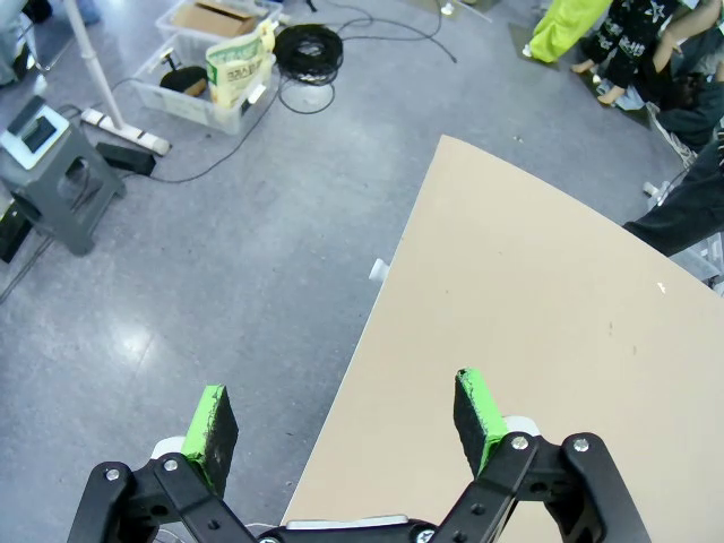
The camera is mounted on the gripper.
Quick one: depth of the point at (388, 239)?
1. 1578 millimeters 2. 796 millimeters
1
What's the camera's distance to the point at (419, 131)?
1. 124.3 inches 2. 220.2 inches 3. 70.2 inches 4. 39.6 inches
3
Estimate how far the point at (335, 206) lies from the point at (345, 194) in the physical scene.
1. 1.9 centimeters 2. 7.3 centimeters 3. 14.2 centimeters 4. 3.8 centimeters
2
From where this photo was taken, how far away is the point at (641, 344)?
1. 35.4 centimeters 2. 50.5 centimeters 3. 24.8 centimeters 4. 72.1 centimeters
2
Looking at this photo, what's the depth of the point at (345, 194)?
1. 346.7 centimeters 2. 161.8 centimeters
2
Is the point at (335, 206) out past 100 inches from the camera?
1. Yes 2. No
2
